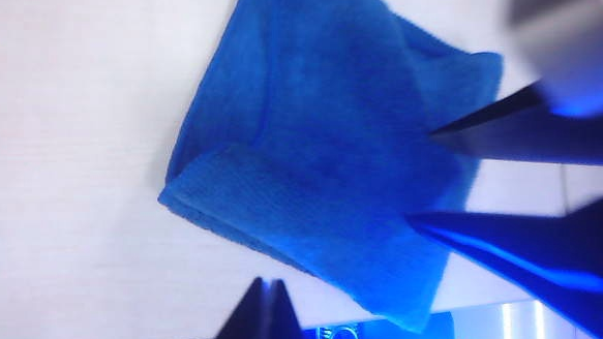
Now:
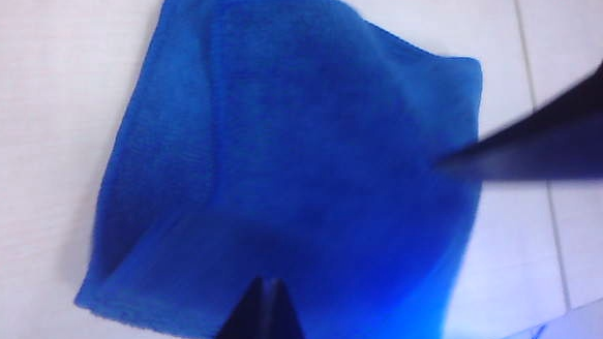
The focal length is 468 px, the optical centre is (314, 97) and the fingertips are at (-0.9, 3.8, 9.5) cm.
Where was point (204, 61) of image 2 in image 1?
[265, 37]
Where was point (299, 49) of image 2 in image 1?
[334, 31]
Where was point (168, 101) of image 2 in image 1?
[237, 65]
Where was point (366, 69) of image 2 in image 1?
[385, 52]
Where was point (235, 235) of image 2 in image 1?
[265, 169]
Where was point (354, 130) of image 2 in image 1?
[369, 102]
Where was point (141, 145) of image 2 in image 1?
[215, 94]
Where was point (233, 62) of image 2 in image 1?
[284, 39]
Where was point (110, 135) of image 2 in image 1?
[193, 86]
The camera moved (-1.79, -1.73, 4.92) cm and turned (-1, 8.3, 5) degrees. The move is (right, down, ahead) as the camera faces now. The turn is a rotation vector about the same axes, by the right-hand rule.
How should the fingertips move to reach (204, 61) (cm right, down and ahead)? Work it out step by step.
Match in image 1: (265, 37)
Lens distortion: small
Corrected for the turn = (265, 37) rotated by (1, -8.3, -5) degrees = (189, 35)
Disparity in y = 35 − 61 = -26 px
Pixels from centre = 35 − 97 = -62 px
Depth = (focal length × move down − pixels from centre × move ahead) / disparity = (468 × (-1.73) − (-62) × 4.92) / (-26) = (-809.64 − (-305.04)) / (-26) = -504.6 / (-26) = 19.4 cm
Right of the camera = (x − centre x) × depth / focal length = (204 − 314) × 19.4 / 468 = -4.6 cm
Down from the camera = (y − centre y) × depth / focal length = (61 − 97) × 19.4 / 468 = -1.5 cm
Offset = (right, down, depth) − fingertips = (-4.6, -1.5, 19.4) − (-0.9, 3.8, 9.5) = (-3.7, -5.3, 9.9) cm
Would the fingertips close on that exact spot? no
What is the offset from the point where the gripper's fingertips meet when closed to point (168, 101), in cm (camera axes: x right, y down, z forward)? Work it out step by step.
Match in image 1: (237, 65)
Lens distortion: small
Corrected for the turn = (237, 65) rotated by (1, -8.3, -5) degrees = (162, 66)
Disparity in y = 66 − 101 = -35 px
Pixels from centre = 66 − 97 = -31 px
Depth = (focal length × move down − pixels from centre × move ahead) / disparity = (468 × (-1.73) − (-31) × 4.92) / (-35) = (-809.64 − (-152.52)) / (-35) = -657.12 / (-35) = 18.8 cm
Right of the camera = (x − centre x) × depth / focal length = (168 − 314) × 18.8 / 468 = -5.9 cm
Down from the camera = (y − centre y) × depth / focal length = (101 − 97) × 18.8 / 468 = 0.2 cm
Offset = (right, down, depth) − fingertips = (-5.9, 0.2, 18.8) − (-0.9, 3.8, 9.5) = (-5.0, -3.6, 9.3) cm
Would the fingertips close on that exact spot? no
